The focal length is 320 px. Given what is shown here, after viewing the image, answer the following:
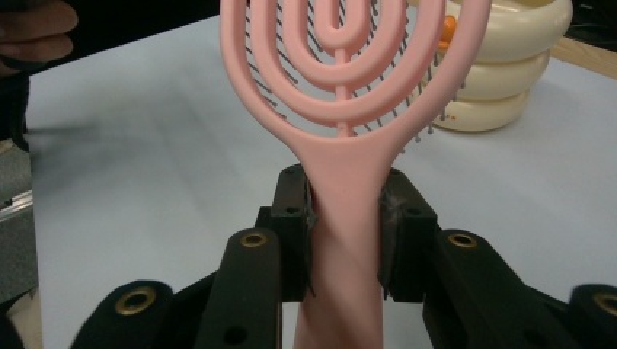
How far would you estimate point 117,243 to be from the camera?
229 mm

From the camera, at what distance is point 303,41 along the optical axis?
0.267 ft

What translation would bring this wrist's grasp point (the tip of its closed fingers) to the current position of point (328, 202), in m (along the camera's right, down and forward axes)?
(-0.004, 0.001, -0.029)

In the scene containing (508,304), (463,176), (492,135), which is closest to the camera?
(508,304)

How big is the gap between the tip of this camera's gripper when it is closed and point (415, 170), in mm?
156

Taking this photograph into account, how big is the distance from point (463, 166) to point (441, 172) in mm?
19

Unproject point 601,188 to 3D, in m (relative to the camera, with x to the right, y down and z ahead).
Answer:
(0.208, 0.010, 0.223)

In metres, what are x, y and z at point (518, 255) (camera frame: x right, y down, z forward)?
(0.131, 0.051, 0.196)

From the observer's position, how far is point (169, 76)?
38.3 centimetres

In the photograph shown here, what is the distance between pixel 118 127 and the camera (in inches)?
12.73

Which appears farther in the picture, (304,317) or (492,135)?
(492,135)

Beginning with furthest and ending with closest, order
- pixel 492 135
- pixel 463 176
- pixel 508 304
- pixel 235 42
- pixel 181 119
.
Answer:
pixel 181 119 > pixel 492 135 > pixel 463 176 > pixel 235 42 > pixel 508 304

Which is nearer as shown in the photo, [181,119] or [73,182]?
[73,182]

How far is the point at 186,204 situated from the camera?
0.247 meters

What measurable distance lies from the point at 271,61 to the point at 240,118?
24.3cm

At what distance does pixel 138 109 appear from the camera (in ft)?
1.120

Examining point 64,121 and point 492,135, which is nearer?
point 492,135

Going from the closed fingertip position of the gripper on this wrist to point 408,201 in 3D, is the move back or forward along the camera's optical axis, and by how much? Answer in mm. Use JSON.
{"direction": "back", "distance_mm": 34}

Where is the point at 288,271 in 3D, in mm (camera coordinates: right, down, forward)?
(-5, 24, 78)

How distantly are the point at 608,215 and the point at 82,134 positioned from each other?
1.474 feet

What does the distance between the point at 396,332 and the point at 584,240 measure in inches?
5.36

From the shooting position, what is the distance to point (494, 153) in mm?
254

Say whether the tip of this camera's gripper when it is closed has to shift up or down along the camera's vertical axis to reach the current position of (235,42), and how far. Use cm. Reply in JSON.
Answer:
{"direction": "up", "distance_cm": 4.0}

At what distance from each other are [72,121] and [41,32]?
0.524 ft

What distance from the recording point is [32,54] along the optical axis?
20.9 cm

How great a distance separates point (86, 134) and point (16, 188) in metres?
1.031

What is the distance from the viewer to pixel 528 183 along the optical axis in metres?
0.231
